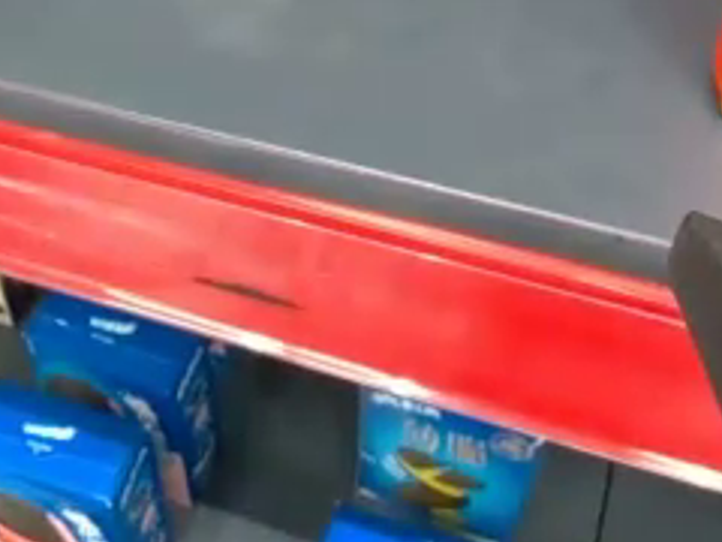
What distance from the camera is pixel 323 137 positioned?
22.6cm

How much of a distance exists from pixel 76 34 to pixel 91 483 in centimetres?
27.9

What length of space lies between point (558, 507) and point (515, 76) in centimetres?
43.7

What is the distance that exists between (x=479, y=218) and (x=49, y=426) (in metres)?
0.34

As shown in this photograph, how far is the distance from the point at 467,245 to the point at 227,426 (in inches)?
17.36

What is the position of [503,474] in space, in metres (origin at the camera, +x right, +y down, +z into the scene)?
(0.075, 0.111, 0.547)

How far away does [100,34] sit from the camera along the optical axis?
245 mm

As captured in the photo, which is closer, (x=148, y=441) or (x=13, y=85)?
(x=13, y=85)

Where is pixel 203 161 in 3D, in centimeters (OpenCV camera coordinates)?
(-3.7, -2.6, 22.5)

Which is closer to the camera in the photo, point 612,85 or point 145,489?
point 612,85

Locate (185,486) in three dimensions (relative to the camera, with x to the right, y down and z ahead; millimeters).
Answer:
(-104, 126, 563)

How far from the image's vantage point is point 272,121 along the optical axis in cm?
22.8

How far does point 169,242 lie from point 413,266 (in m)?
0.06

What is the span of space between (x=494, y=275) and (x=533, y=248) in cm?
1.0

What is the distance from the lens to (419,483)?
1.887ft

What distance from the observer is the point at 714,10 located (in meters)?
0.26

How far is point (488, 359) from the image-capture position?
225 mm

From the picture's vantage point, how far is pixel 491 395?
22.8 cm

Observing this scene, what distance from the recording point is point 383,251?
8.56 inches

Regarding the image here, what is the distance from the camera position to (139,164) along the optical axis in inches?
8.85

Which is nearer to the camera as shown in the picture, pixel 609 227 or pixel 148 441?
pixel 609 227
